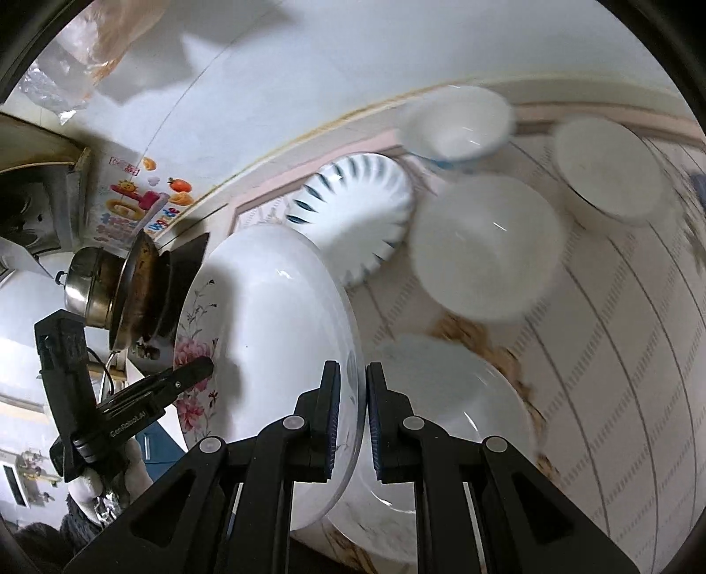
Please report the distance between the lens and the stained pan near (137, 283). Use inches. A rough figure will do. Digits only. 16
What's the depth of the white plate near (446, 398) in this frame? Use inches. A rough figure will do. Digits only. 7
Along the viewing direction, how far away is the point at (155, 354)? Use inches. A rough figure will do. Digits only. 23
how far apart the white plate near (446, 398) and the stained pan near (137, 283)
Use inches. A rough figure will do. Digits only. 21
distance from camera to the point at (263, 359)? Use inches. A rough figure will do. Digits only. 7
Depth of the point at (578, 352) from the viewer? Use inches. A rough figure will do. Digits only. 6
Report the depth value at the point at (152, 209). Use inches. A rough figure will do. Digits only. 22
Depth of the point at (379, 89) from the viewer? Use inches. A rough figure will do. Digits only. 10
